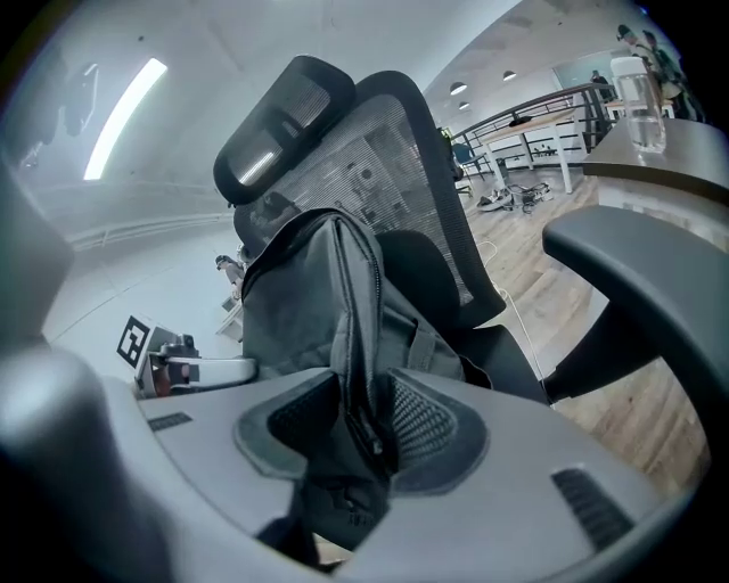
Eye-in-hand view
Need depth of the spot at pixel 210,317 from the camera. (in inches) Approximately 92.7in
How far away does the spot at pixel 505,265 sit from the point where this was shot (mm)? Approximately 1040mm
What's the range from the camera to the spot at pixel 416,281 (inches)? Approximately 13.4in
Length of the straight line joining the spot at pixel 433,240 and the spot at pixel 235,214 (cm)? Approximately 49.1cm
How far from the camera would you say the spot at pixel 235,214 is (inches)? Approximately 14.9in
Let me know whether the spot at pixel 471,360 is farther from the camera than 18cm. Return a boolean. True
